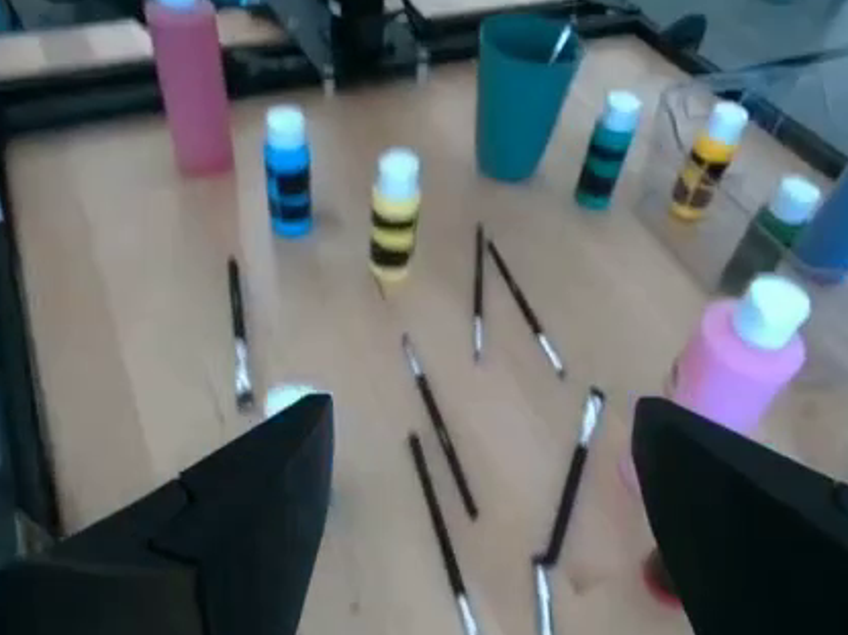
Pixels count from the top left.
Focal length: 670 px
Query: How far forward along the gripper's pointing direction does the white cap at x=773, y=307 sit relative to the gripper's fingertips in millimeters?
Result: 183 millimeters
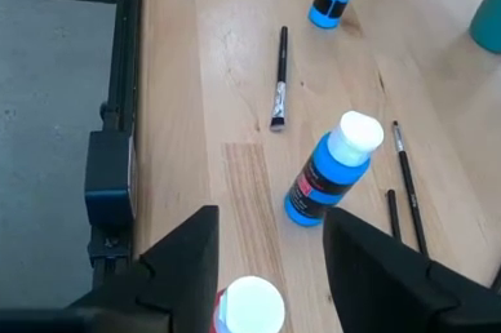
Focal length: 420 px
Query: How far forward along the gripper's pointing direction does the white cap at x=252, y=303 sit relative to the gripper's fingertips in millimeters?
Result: 42 millimeters
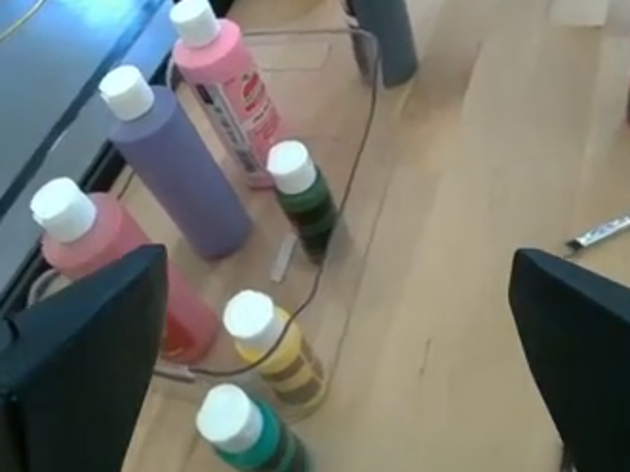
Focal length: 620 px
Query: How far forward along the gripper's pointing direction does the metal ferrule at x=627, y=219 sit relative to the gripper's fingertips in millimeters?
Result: 255 millimeters
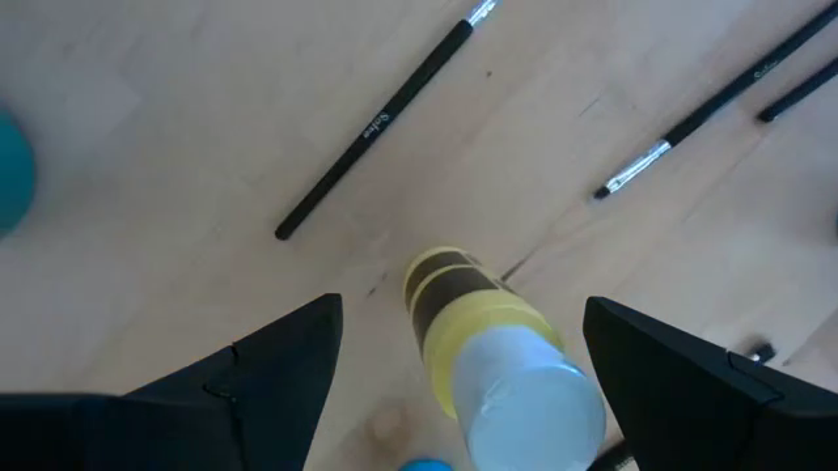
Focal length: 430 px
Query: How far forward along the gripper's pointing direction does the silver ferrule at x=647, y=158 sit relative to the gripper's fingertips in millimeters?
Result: 78 millimeters
